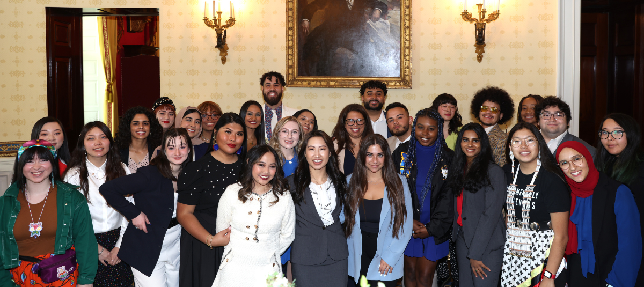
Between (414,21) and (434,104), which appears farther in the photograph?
(414,21)

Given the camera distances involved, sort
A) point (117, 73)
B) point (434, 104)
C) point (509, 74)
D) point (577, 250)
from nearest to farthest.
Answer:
point (577, 250) < point (434, 104) < point (509, 74) < point (117, 73)

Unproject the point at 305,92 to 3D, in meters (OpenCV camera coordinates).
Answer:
(-0.24, -0.72, 6.05)

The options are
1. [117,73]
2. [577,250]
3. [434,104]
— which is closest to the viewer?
[577,250]

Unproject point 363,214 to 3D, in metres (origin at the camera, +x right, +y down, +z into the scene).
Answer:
(0.30, 0.52, 3.17)

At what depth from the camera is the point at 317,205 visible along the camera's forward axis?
303 centimetres

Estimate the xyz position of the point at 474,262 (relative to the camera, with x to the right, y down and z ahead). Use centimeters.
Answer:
(107, 84, 302)

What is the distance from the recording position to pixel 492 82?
587 cm

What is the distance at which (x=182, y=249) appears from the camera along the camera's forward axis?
327 cm

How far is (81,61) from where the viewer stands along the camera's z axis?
21.3 ft

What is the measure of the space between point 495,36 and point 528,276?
3880 millimetres

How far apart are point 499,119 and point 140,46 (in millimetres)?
6926

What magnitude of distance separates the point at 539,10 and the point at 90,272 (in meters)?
5.91

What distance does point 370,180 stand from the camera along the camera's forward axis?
3.25 m

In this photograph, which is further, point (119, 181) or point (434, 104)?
point (434, 104)

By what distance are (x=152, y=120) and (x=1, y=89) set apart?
3485mm

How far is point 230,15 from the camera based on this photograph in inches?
229

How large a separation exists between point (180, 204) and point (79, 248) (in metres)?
0.70

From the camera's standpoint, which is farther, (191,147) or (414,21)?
(414,21)

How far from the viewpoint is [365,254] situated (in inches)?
126

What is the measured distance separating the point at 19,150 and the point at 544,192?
3.46 metres

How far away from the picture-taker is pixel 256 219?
9.39ft

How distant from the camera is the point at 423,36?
5.88m
